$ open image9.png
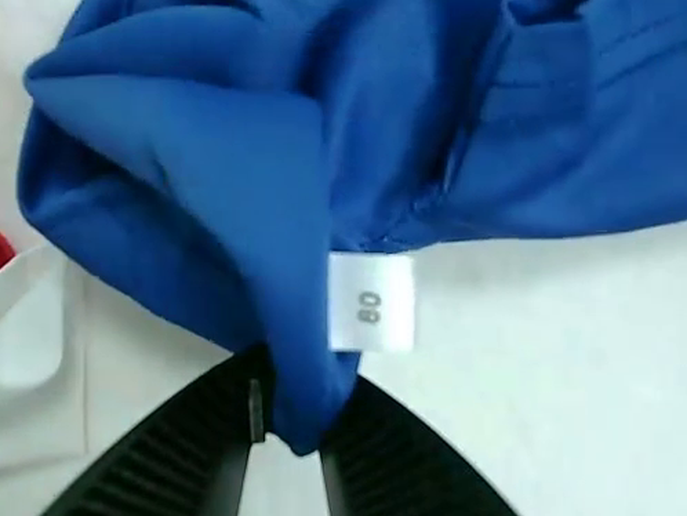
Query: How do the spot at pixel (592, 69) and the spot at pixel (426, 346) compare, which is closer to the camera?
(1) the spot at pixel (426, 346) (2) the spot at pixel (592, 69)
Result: 2
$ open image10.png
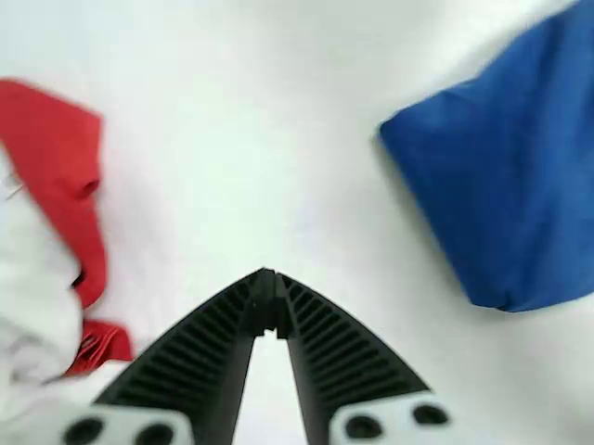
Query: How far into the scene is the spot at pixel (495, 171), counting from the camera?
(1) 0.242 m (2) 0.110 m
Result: 1
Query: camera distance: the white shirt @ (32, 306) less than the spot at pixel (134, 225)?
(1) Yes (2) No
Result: 1
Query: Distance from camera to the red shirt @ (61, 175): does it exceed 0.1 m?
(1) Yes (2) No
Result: 1
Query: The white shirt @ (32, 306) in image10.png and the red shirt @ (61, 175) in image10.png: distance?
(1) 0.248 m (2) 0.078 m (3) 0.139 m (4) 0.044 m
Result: 2
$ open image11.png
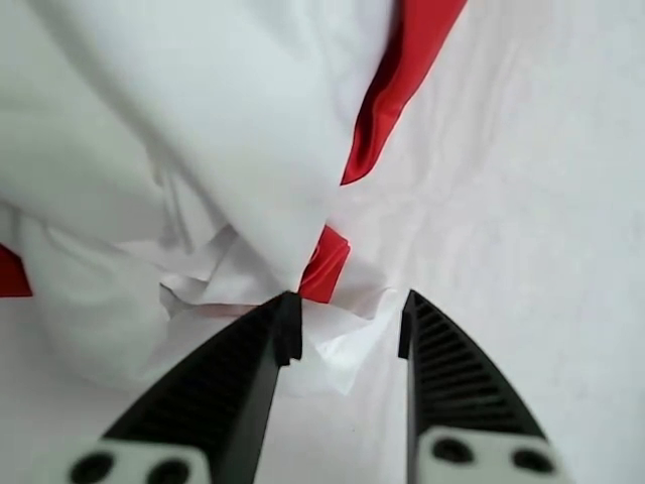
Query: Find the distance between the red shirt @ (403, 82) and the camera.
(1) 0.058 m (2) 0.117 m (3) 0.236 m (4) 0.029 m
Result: 2
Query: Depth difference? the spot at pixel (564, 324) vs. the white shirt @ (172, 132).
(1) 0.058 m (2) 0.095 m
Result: 2
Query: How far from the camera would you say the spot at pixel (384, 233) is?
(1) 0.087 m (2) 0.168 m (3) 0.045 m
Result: 2
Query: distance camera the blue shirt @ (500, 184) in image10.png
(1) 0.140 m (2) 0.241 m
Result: 2
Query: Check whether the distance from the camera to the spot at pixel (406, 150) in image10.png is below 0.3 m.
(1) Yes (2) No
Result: 1
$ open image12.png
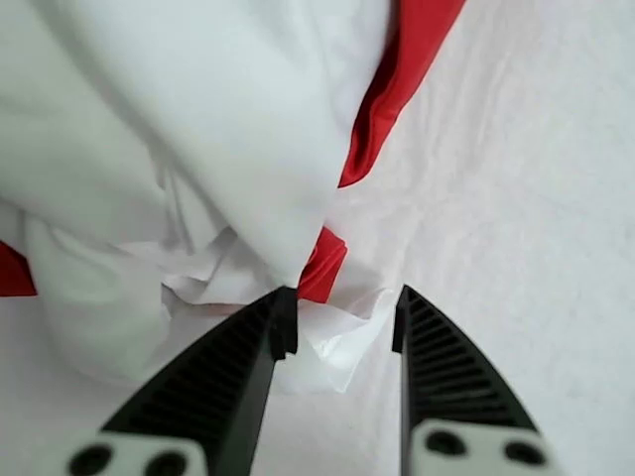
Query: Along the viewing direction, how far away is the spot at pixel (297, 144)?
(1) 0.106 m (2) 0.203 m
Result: 1
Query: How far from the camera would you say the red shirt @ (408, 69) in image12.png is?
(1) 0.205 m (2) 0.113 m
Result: 2
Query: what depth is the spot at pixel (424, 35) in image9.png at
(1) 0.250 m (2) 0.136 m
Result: 2
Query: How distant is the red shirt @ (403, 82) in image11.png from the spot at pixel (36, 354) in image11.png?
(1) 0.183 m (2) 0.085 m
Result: 1
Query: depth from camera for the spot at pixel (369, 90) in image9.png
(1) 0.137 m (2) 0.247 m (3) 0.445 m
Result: 1
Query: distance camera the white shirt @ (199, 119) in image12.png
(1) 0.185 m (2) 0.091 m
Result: 2
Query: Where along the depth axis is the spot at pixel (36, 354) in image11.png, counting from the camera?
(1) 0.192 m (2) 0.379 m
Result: 1
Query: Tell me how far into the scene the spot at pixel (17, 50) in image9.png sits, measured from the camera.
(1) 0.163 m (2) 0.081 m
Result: 1
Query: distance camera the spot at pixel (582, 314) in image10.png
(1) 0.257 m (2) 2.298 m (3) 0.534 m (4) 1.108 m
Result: 1
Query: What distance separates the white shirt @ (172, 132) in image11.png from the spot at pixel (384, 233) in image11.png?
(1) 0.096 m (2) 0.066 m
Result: 1
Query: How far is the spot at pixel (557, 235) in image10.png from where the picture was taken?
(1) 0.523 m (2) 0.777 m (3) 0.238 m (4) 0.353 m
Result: 3
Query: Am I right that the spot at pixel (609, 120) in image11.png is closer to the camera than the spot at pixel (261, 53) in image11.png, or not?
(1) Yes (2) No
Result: 2
